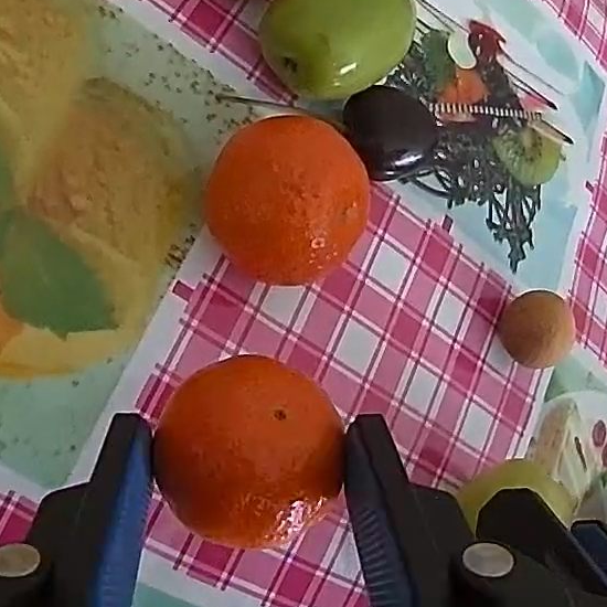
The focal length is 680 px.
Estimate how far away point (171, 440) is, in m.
0.119
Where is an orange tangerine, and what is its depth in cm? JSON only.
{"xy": [248, 453], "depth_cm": 11.4}
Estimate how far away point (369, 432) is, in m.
0.114
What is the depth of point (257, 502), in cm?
11.4
